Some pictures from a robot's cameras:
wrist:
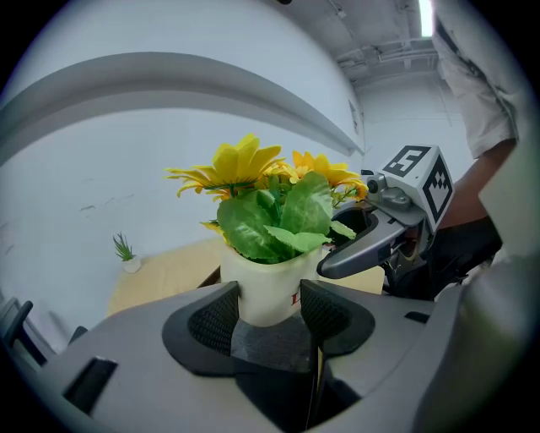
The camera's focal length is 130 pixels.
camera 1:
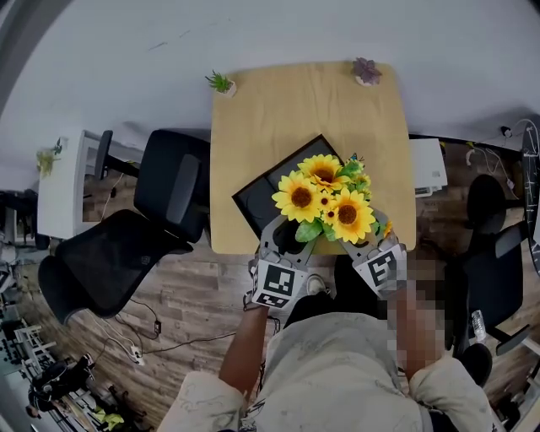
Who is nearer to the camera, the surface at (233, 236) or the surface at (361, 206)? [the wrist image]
That's the surface at (233, 236).

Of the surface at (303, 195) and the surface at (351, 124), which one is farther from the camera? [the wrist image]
The surface at (351, 124), I'd say.

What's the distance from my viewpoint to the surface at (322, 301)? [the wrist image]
The depth is 67 mm.

